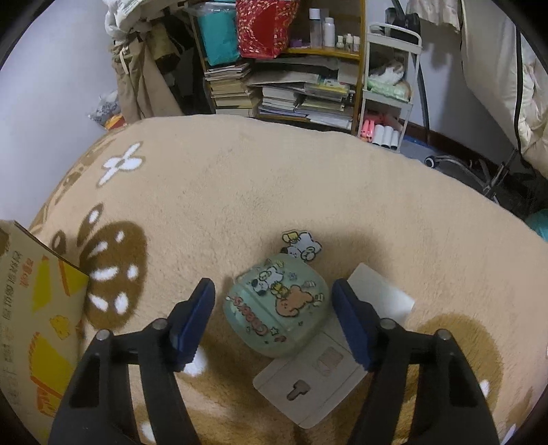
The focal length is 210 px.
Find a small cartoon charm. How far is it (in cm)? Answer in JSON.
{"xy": [301, 245], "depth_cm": 15.4}
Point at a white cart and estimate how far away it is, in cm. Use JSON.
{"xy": [387, 102], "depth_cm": 57.6}
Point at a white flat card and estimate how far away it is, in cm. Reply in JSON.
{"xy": [328, 363], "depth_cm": 9.9}
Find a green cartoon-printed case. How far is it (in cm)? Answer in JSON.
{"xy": [277, 304], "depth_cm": 10.2}
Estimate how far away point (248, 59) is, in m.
0.689
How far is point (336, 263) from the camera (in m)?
0.144
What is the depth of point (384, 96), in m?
0.560
